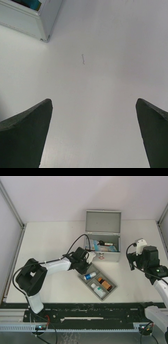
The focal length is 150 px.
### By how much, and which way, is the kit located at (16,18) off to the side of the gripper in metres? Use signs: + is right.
-0.115

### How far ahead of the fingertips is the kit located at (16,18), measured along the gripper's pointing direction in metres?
0.134

